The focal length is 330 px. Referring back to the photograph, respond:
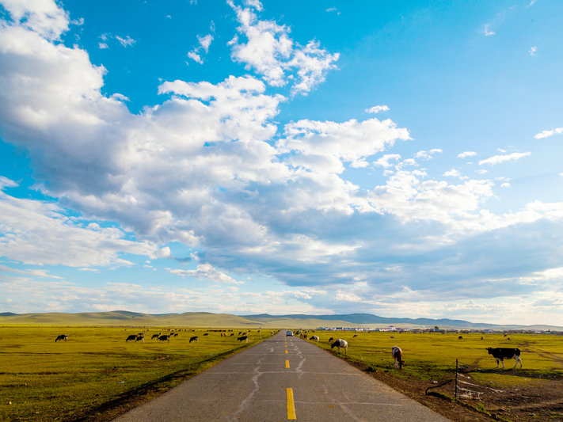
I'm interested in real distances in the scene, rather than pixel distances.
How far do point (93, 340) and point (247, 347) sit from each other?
3571cm

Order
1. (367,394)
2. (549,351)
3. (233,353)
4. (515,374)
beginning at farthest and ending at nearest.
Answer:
(549,351) → (233,353) → (515,374) → (367,394)

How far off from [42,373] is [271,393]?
18.1 meters

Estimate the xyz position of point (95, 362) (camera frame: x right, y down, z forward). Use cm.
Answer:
(-1594, 1306, 2845)

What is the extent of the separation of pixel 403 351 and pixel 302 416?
4341 cm

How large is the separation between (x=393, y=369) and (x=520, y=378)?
9018 mm

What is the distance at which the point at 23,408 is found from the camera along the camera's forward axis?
1258 centimetres

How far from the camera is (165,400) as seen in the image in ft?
38.7

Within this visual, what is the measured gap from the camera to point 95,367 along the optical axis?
81.4 feet

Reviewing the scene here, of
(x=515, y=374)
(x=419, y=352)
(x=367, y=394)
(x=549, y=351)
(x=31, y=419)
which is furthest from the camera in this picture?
(x=549, y=351)

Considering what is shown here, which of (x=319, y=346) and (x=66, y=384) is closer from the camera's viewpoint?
(x=66, y=384)

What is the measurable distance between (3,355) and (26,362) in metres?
10.4

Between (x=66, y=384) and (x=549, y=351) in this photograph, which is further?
(x=549, y=351)

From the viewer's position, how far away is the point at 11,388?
1680cm

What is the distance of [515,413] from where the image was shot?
1419cm

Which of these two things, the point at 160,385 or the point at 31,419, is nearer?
the point at 31,419

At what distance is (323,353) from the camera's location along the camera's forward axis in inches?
1372

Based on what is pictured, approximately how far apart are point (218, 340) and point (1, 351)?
37220 mm

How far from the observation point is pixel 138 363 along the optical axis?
2784cm

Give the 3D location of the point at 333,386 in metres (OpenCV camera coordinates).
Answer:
(2.32, 7.88, 14.90)

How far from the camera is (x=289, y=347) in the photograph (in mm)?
42135

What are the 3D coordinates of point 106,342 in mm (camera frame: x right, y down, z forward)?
(-30404, 23045, 57737)

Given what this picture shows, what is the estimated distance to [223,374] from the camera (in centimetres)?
1866
